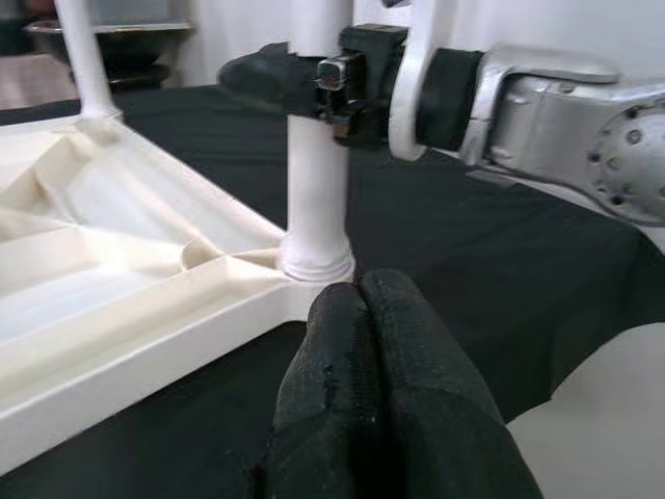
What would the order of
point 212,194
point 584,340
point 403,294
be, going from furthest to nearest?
1. point 212,194
2. point 584,340
3. point 403,294

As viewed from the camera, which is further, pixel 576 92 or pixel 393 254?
pixel 393 254

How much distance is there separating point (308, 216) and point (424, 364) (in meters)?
0.184

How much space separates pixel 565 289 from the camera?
330 mm

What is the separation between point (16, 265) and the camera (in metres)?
0.279

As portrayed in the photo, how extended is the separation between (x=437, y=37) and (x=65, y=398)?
0.224 metres

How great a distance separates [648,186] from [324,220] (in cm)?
15.2

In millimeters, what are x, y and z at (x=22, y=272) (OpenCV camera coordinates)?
(-209, 20, 279)

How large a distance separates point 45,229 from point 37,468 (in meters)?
0.198

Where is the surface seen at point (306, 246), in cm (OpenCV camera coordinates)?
(-1.7, 0.2, 25.0)

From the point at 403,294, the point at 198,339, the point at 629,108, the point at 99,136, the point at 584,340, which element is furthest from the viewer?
the point at 99,136

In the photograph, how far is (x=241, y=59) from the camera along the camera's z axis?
0.673 ft

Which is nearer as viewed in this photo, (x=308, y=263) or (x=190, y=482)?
(x=190, y=482)

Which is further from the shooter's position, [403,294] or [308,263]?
[308,263]

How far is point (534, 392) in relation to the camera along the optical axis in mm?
271

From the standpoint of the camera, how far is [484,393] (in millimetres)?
64

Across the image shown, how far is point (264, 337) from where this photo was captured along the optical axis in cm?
26.4

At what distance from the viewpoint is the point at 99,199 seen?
393 millimetres

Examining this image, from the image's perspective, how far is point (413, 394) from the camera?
0.061 meters

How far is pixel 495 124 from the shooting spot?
184 millimetres

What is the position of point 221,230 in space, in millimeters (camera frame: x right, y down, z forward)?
(-90, -11, 337)

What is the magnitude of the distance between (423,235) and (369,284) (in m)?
0.309

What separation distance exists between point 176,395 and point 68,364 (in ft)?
0.178
